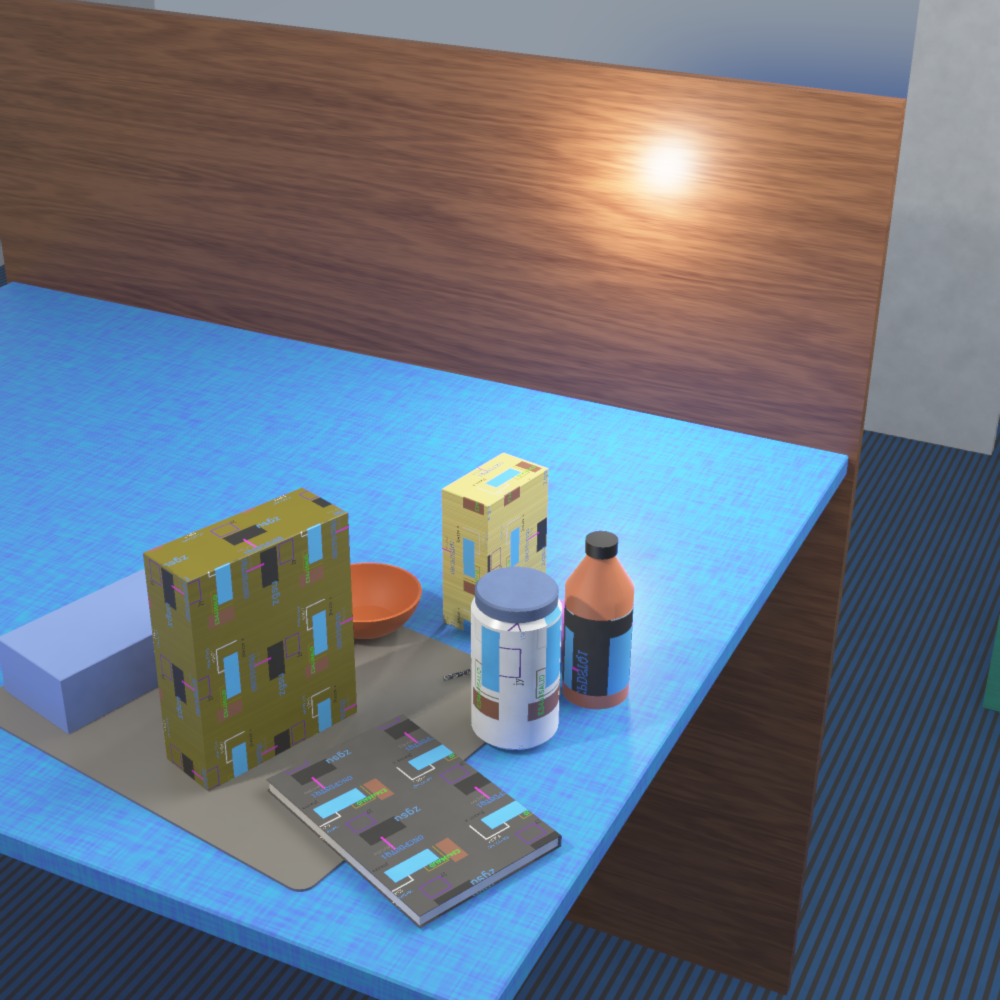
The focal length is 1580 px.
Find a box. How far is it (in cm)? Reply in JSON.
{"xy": [252, 634], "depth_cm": 133.0}
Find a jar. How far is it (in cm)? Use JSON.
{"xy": [515, 657], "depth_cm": 136.0}
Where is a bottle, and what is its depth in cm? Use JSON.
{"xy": [598, 627], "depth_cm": 143.1}
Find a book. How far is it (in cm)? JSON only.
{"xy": [413, 818], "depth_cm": 131.3}
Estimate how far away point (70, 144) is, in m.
2.270
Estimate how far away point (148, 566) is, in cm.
129.9
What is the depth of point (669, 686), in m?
1.508
